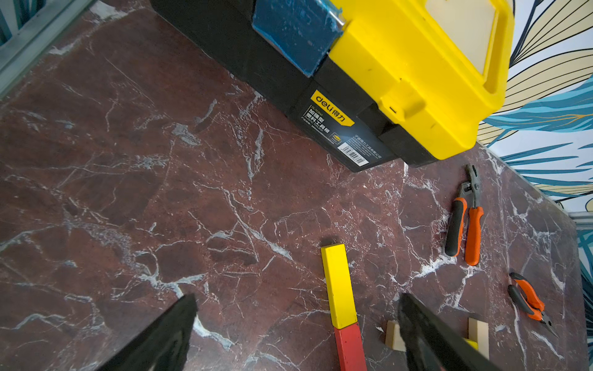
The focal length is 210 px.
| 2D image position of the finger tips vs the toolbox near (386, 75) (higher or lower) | Lower. |
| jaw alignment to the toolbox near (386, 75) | 6.8 centimetres right, 8.7 centimetres up. |
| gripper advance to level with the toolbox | 11.4 centimetres. |
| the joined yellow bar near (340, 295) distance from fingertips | 19.0 centimetres. |
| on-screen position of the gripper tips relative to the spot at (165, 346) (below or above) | Above. |
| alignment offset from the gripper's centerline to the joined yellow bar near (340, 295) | 5.6 centimetres right, 14.4 centimetres down. |
